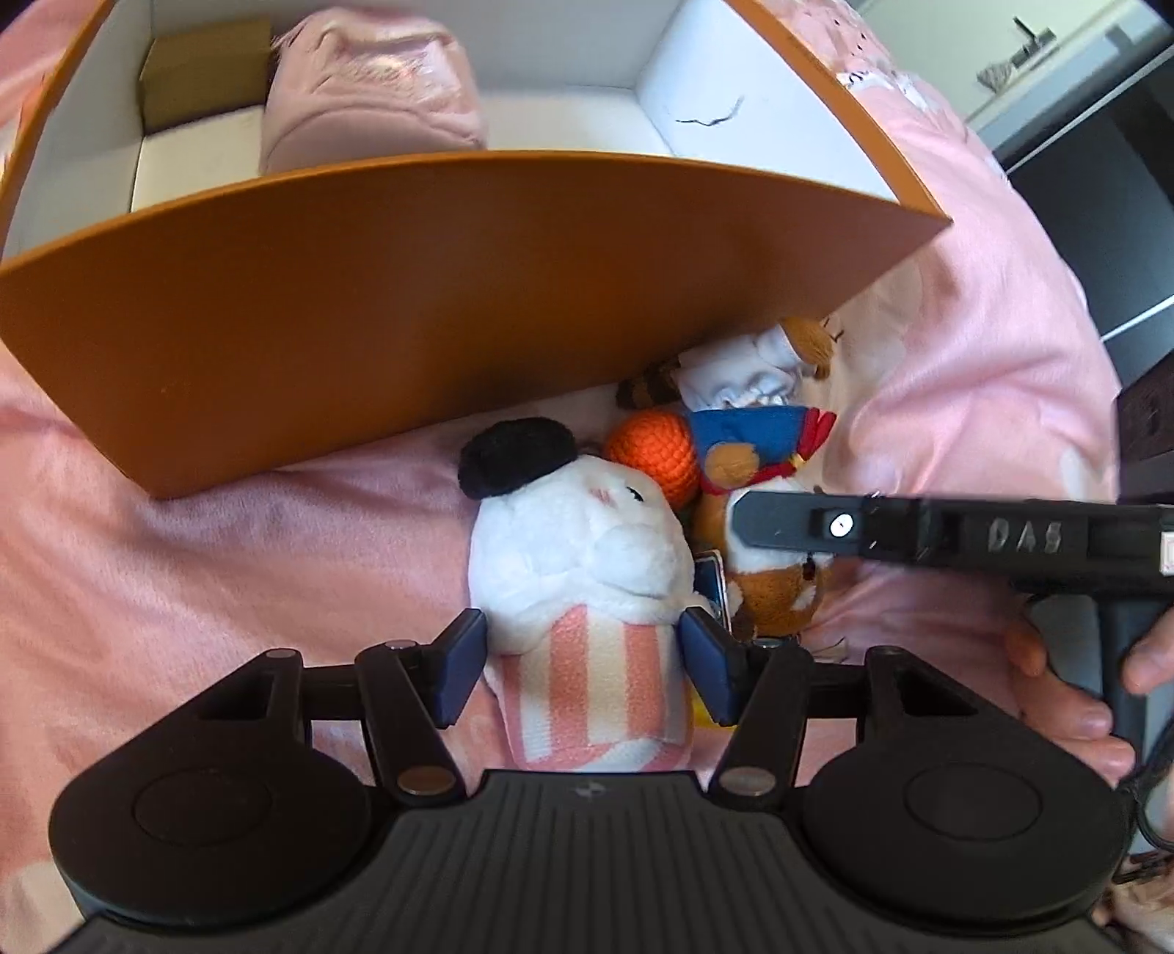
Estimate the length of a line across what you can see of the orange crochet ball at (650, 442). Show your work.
Real size ≈ 3.6 cm
Edges: (622, 421), (698, 478)
Apparent size = √((698 − 622)² + (478 − 421)²) = 95 px
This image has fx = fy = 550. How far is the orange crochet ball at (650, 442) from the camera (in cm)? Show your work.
Depth = focal length × real size ÷ apparent size = 550 × 3.6 ÷ 95 = 20.8 cm
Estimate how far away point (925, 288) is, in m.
0.248
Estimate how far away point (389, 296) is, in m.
0.108
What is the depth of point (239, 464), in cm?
14.1
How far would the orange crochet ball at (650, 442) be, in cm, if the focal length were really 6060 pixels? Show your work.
Depth = focal length × real size ÷ apparent size = 6060 × 3.6 ÷ 95 = 229.6 cm
